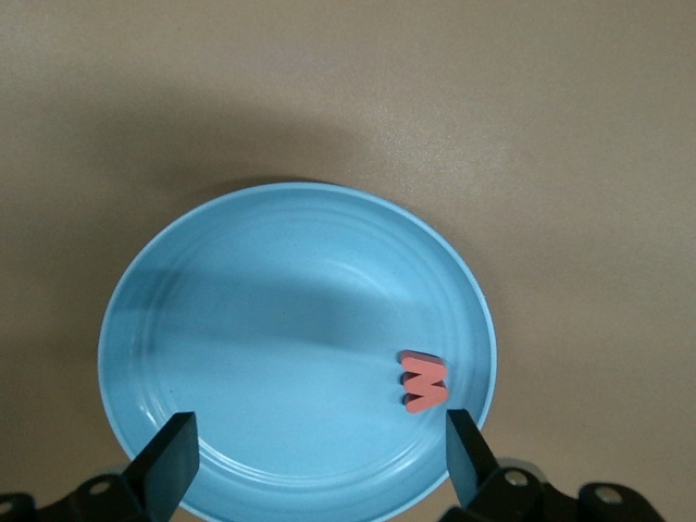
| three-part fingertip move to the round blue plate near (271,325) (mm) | 31 left, 19 up and 64 forward |
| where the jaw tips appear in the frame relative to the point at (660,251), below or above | below |
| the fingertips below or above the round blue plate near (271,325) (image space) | below |
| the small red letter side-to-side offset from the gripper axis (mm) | 51 right |
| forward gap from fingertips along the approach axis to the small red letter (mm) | 65 |
